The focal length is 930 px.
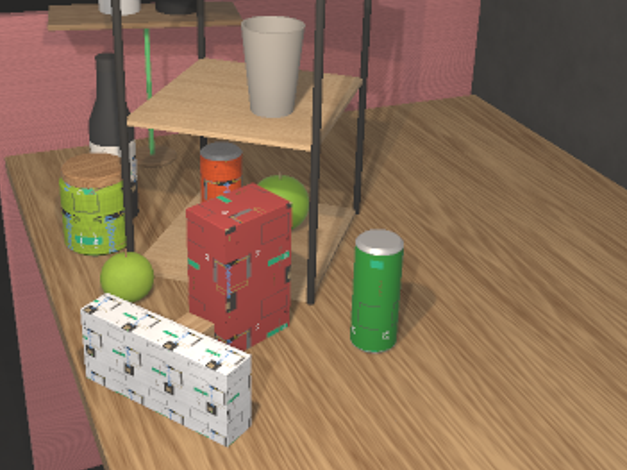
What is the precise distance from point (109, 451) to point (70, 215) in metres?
0.383

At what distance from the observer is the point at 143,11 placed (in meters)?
1.379

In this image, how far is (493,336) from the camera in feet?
3.565

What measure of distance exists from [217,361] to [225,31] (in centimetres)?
81.4

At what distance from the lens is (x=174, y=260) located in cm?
120.8

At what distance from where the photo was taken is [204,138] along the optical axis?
1.353m

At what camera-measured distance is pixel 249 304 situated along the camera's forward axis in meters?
1.029

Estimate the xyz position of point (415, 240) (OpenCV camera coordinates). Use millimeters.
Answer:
(141, 7, 1281)

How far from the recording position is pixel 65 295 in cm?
114.2

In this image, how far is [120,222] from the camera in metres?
1.212

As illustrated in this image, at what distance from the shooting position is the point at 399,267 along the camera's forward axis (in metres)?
1.007

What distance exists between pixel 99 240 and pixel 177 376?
347 millimetres

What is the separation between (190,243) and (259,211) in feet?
0.279

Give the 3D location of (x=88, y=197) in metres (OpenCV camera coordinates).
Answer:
(-0.280, -0.048, 1.175)

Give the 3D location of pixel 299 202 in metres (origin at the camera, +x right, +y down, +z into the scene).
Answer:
(-0.019, -0.043, 1.242)

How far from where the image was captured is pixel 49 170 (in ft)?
4.727
